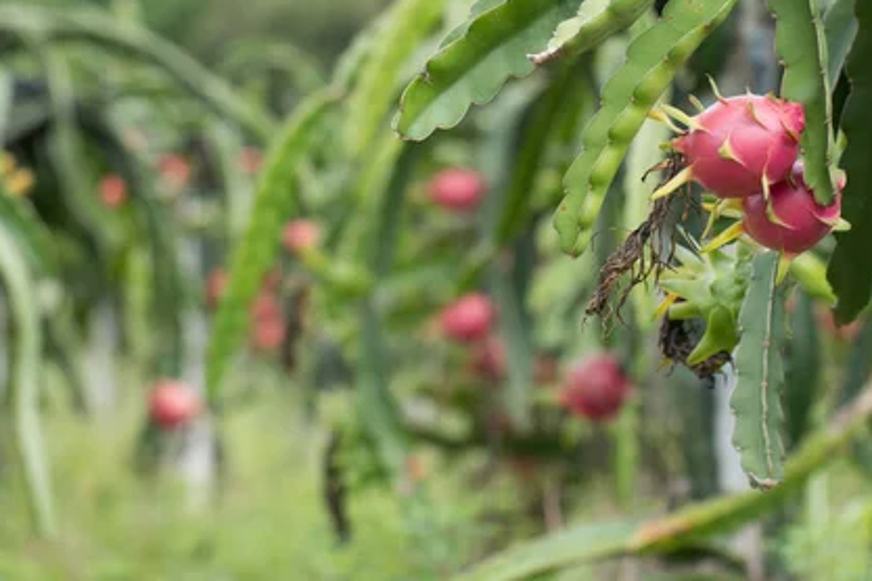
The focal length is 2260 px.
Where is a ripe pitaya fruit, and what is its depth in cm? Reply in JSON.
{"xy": [743, 145], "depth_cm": 173.2}
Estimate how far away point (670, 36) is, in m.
1.714
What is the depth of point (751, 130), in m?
1.737
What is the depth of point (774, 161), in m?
1.737
